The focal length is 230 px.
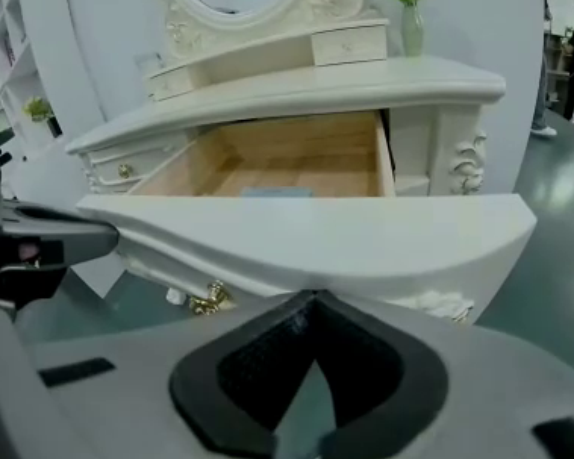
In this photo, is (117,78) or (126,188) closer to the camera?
(126,188)

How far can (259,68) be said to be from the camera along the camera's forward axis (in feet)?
1.820

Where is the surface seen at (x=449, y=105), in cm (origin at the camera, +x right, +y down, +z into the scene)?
(20.3, -14.8, 21.1)

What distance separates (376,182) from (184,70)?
0.635m

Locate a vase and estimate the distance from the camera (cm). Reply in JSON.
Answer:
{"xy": [412, 35], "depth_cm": 36.1}

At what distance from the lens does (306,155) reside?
39.1 cm

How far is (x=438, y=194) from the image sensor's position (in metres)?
0.304

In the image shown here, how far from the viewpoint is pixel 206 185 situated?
1.299 feet

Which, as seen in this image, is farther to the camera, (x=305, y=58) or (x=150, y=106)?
(x=150, y=106)

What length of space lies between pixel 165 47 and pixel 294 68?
516 mm

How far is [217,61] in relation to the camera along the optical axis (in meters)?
0.554

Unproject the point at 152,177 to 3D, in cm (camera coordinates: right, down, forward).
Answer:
(-19.0, -6.4, 29.3)

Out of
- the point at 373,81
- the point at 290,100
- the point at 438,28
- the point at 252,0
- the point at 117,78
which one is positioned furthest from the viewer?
the point at 117,78

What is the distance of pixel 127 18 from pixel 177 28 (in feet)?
1.041

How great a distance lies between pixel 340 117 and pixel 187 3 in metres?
0.672

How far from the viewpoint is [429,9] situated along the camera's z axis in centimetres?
33.9

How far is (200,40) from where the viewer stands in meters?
0.551

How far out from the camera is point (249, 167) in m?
0.412

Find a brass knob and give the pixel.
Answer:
(212, 299)
